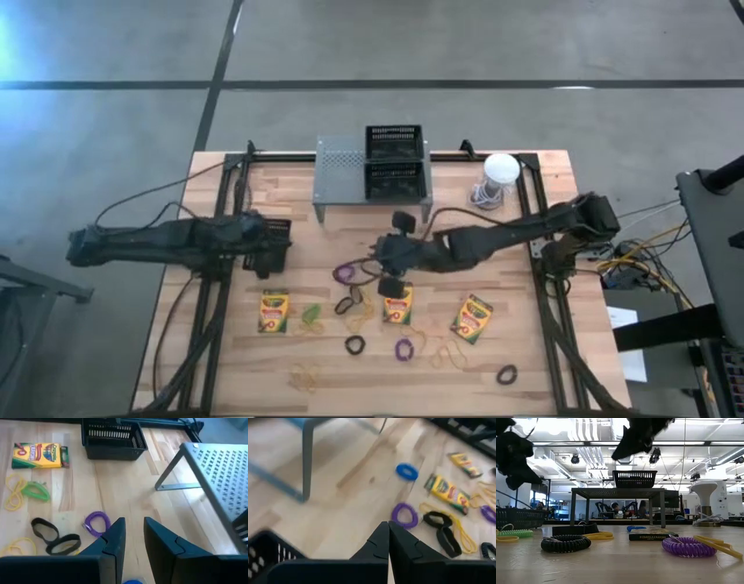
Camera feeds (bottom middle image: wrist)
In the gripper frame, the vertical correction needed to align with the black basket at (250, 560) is 5.4 cm down.
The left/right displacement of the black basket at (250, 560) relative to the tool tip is 13.5 cm left.
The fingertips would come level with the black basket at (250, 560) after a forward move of 2.6 cm.
